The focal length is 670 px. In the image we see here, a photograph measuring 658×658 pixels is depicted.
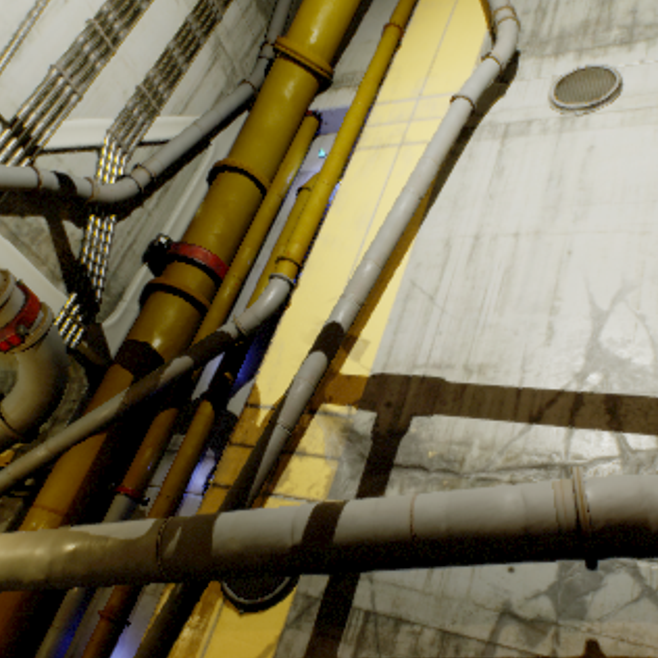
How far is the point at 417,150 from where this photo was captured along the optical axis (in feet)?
28.5

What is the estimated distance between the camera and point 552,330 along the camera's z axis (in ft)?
20.5

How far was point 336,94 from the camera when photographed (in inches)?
404

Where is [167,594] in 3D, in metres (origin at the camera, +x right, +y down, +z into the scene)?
(-1.50, 2.48, 6.03)

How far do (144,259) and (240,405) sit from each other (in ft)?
8.57

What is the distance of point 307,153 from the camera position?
10.4m

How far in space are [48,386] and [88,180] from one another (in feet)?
7.86

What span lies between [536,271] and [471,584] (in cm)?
322

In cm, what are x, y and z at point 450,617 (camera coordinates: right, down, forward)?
(94, 224, 498)

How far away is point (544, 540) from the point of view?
3.98 metres

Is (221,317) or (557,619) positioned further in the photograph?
(221,317)

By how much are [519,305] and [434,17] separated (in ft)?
19.6

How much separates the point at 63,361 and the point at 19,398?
0.68 meters

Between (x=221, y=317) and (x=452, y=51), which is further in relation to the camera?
(x=452, y=51)

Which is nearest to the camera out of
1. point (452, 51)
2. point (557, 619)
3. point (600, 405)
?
point (557, 619)

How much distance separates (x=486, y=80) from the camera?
8167 millimetres

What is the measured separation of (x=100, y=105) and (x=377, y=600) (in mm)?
6595

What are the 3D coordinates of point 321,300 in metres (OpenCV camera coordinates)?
(-0.08, -0.30, 7.67)

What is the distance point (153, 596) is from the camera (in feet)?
21.7

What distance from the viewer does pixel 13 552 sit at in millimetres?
5412

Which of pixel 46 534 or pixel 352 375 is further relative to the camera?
pixel 352 375

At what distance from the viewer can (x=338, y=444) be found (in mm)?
6360

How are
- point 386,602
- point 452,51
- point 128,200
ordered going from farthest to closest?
point 452,51 → point 128,200 → point 386,602
